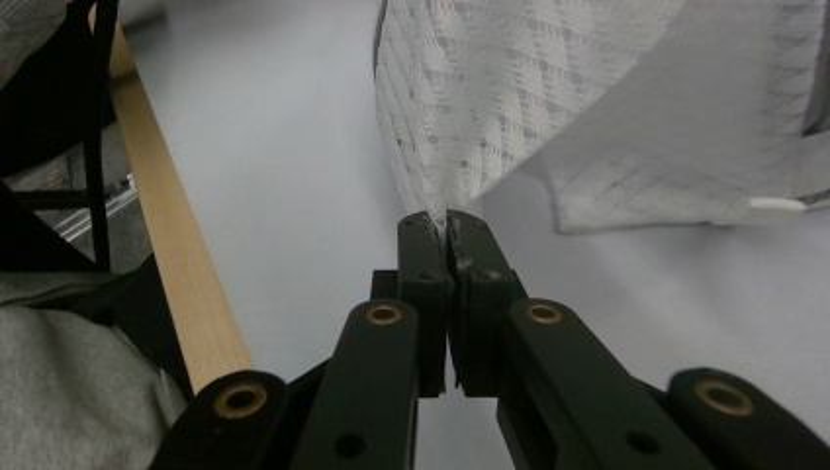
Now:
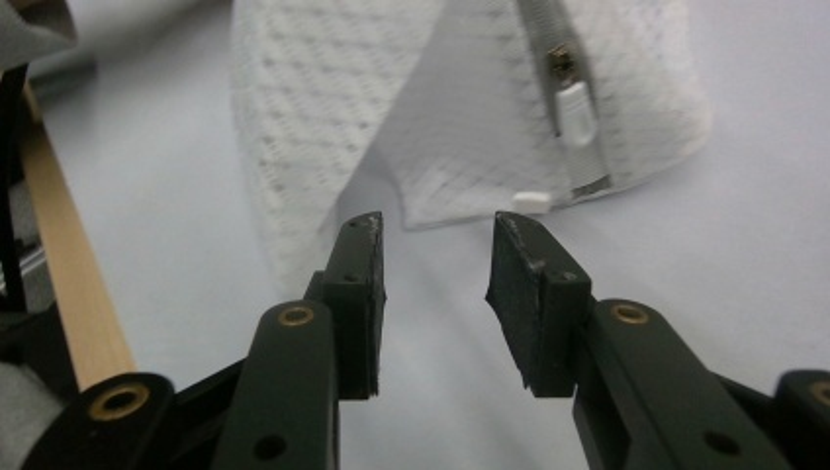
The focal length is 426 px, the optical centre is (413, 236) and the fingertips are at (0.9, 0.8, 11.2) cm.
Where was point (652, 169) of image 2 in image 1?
out of view
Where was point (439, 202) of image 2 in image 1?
[606, 204]
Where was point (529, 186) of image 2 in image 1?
[735, 192]
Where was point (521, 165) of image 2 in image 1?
[730, 169]
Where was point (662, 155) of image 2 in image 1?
out of view
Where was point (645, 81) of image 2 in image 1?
out of view
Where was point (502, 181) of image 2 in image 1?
[689, 184]
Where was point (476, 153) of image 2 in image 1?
[663, 149]
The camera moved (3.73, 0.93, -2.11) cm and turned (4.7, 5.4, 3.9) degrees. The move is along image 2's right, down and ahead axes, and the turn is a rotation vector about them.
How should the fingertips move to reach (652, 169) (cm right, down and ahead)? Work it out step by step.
Match in image 1: out of view, so can't triangulate
Estimated depth ≈ 14.5 cm
Right of the camera = (x - centre x) * depth / focal length = (652 - 413) * 14.5 / 426 = 8.1 cm
Down from the camera = (y - centre y) * depth / focal length = (169 - 236) * 14.5 / 426 = -2.3 cm
From the fingertips = (right, down, depth) - fingertips = (8.1, -2.3, 14.5) - (0.9, 0.8, 11.2) = (7.2, -3.1, 3.3) cm
Would the fingertips close on that exact spot? no
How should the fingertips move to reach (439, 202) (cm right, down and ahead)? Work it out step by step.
Match in image 1: (606, 204)
Lens distortion: small
Corrected for the turn = (606, 204) rotated by (-4.7, -5.4, -3.9) degrees = (558, 228)
Parallax in x = 558 - 439 = 119 px
Pixels from centre = 558 - 413 = 145 px
Depth = (focal length * move right - pixels from centre * move ahead) / parallax = (426 * 3.73 - 145 * (-2.11)) / 119 = (1588.98 - (-305.95)) / 119 = 1894.93 / 119 = 15.9 cm
Right of the camera = (x - centre x) * depth / focal length = (439 - 413) * 15.9 / 426 = 1.0 cm
Down from the camera = (y - centre y) * depth / focal length = (202 - 236) * 15.9 / 426 = -1.3 cm
From the fingertips = (right, down, depth) - fingertips = (1.0, -1.3, 15.9) - (0.9, 0.8, 11.2) = (0.1, -2.1, 4.7) cm
Would the fingertips close on that exact spot? no
